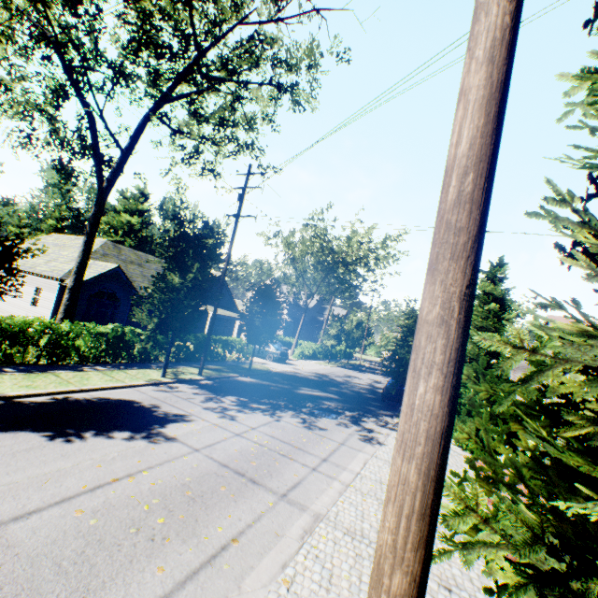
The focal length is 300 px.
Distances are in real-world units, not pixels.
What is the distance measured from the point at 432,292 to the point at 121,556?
5721 millimetres

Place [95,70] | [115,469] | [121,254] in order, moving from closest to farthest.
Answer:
[115,469], [95,70], [121,254]

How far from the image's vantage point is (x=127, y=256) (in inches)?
1129

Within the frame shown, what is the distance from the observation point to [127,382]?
1202 centimetres

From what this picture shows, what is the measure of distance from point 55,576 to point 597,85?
8.33 m

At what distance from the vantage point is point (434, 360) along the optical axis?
4.08ft

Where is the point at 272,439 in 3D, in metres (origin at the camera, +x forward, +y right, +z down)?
(9.69, -0.86, 4.56)

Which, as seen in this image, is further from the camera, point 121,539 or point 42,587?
point 121,539

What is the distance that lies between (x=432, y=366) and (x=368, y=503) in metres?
7.51

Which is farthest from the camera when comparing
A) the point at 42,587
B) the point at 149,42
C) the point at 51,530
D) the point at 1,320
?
the point at 149,42

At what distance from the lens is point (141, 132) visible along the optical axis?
15570 millimetres

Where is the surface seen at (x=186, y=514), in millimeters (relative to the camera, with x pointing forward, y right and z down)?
(5438, -2048, 3917)

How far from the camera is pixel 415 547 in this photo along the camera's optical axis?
1.17m

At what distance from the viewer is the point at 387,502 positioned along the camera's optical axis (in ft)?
4.17

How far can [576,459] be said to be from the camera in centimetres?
246

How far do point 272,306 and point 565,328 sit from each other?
17837 millimetres

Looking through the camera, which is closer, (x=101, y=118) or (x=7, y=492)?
(x=7, y=492)

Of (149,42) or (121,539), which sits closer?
(121,539)

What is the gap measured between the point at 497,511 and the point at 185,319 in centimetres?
1297

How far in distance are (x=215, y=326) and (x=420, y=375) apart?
40078mm

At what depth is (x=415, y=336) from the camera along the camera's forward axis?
1.36 metres

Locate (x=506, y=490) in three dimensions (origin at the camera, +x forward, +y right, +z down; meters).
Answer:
(2.60, 1.81, 1.66)

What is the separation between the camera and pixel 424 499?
118 cm
